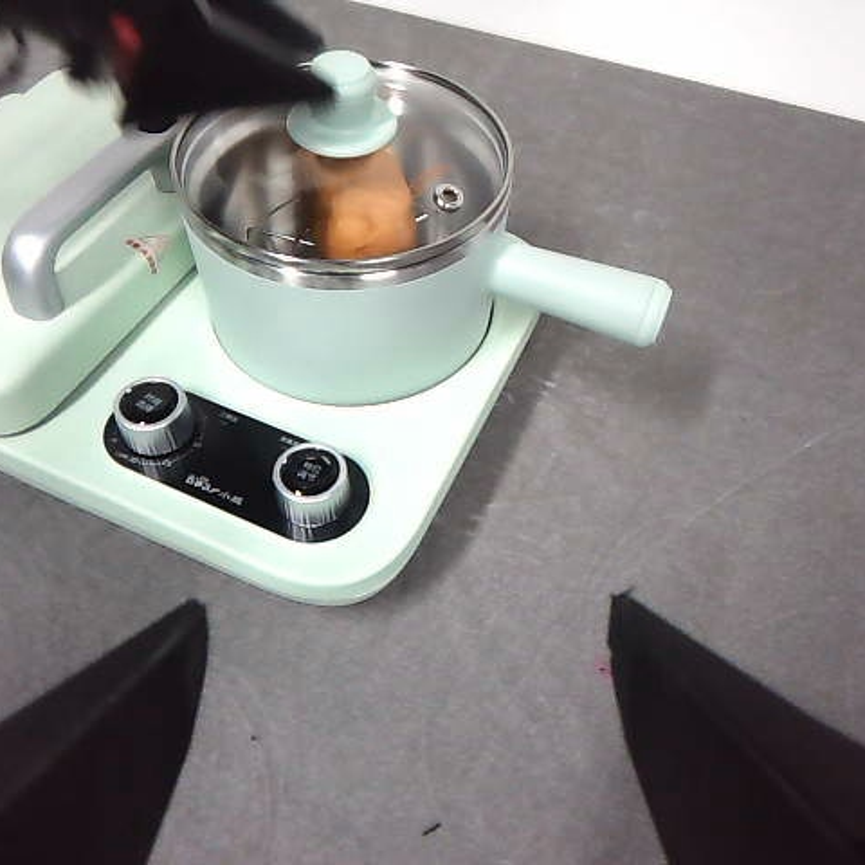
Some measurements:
What distance is the potato seen at (364,200) from the robot's fingertips? Roughly is fine.
28 cm.
What distance is the lid seen at (341,163) from the robot's fingertips? Roughly is fine.
28 cm.
What distance is the steamer seen at (341,298) from the robot's fingertips? Roughly is fine.
24 cm.
